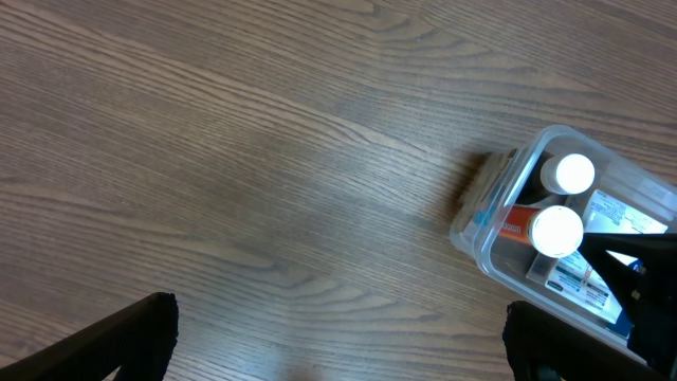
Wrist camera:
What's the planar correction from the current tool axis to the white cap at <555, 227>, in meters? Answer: 0.141 meters right, 0.047 meters down
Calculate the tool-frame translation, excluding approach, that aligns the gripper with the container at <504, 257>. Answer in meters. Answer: 0.175 meters right, 0.152 meters down
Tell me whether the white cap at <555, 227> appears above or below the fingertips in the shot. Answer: above
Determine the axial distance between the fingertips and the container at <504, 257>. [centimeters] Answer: 22.7 centimeters
